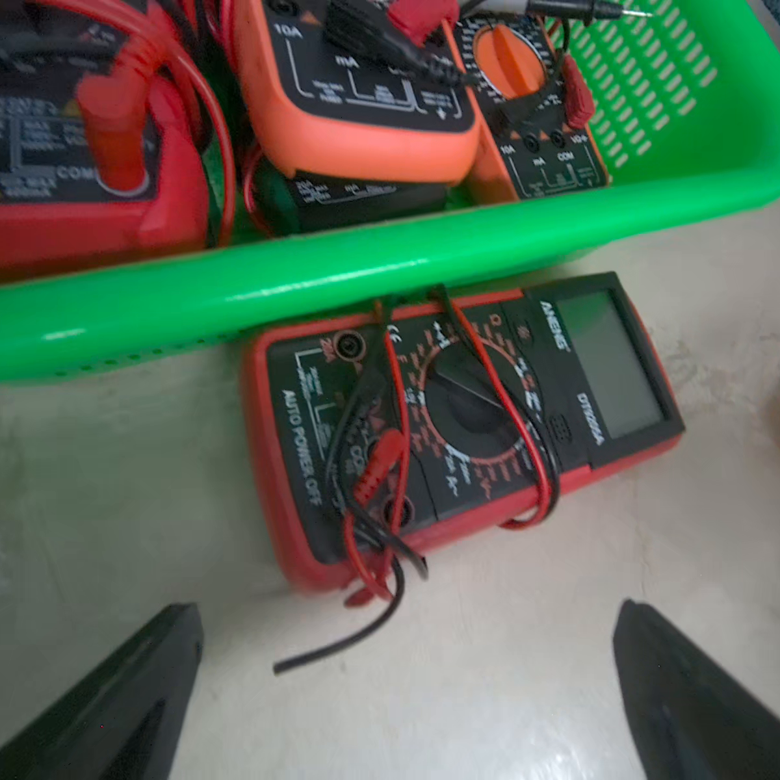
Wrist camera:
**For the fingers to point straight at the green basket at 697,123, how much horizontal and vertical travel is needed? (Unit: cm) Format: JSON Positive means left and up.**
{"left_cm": -14, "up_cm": 10}

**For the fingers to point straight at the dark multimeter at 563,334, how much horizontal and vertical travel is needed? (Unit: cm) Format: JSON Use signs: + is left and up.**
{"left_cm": -7, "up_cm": 2}

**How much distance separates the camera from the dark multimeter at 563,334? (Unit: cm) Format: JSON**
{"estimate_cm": 19}

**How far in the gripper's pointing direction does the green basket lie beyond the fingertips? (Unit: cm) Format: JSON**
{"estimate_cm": 17}

